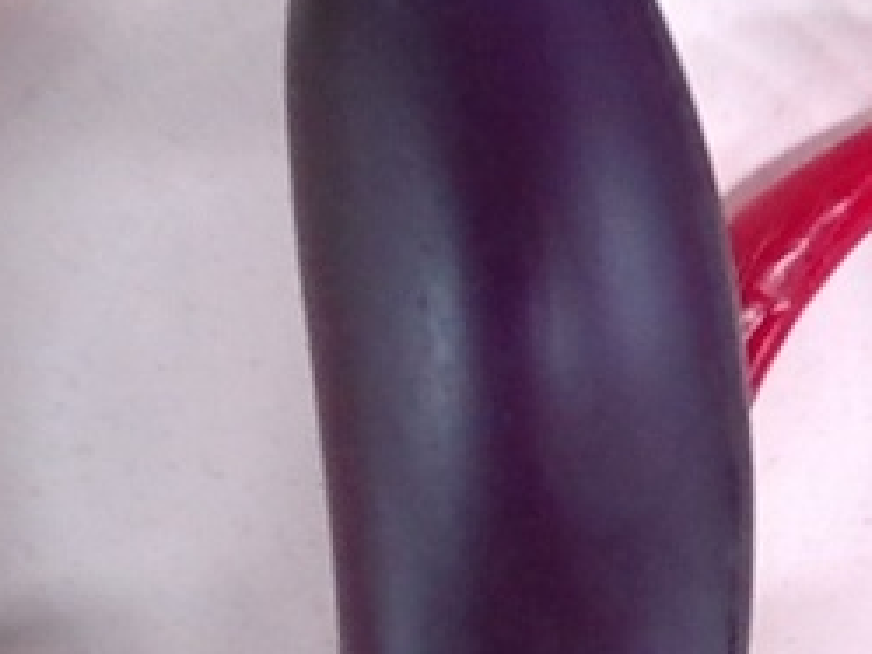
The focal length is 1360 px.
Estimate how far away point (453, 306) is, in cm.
10.8
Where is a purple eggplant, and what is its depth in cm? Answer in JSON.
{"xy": [513, 232], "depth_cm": 10.7}
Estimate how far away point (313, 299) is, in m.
0.12
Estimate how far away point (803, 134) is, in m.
0.19
